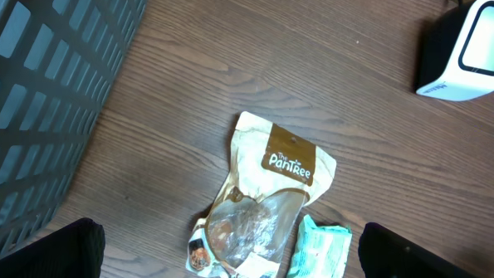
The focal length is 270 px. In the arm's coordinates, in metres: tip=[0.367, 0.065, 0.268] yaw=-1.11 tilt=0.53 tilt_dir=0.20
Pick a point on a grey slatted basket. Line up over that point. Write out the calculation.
Grey slatted basket: at (48, 36)
Going straight down, the gripper lands at: (198, 174)
Offset right in the image ≈ -0.100 m
Offset up in the image ≈ 0.099 m
Image right, in the arm's axes = (cos(yaw), sin(yaw)) = (cos(-1.11), sin(-1.11)) = (0.445, -0.896)
Image up, in the arm's axes = (-sin(yaw), cos(yaw)) = (0.896, 0.445)
Move = offset right · image right + offset up · image up = -0.100 · (0.445, -0.896) + 0.099 · (0.896, 0.445) = (0.044, 0.134) m
Target = tip + move = (0.367, 0.065) + (0.044, 0.134) = (0.411, 0.199) m
Length of the move = √(0.044² + 0.134²) = 0.141 m
Lined up already (within 0.02 m)? 0.141 ≥ 0.02, so no
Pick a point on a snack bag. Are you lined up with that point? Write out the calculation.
Snack bag: at (282, 168)
Going straight down, the gripper lands at: (198, 174)
Offset right in the image ≈ 0.100 m
Offset up in the image ≈ 0.011 m
Image right, in the arm's axes = (cos(yaw), sin(yaw)) = (cos(-1.11), sin(-1.11)) = (0.445, -0.896)
Image up, in the arm's axes = (-sin(yaw), cos(yaw)) = (0.896, 0.445)
Move = offset right · image right + offset up · image up = 0.100 · (0.445, -0.896) + 0.011 · (0.896, 0.445) = (0.054, -0.085) m
Target = tip + move = (0.367, 0.065) + (0.054, -0.085) = (0.421, -0.020) m
Length of the move = √(0.054² + (-0.085)²) = 0.101 m
Lined up (within 0.02 m)? 0.101 ≥ 0.02, so no
